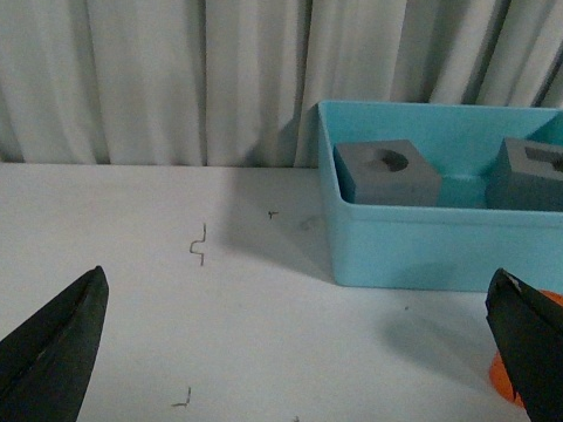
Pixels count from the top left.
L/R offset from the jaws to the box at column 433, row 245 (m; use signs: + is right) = +0.162
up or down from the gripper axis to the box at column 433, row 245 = down
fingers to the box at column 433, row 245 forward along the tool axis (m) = 0.256
